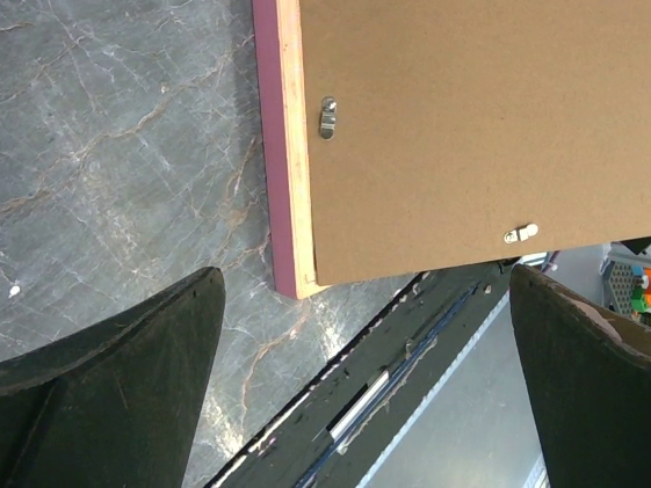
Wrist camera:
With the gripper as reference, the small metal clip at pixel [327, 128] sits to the left.
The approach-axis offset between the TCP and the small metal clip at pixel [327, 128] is 0.13 meters.
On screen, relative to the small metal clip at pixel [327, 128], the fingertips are lower.
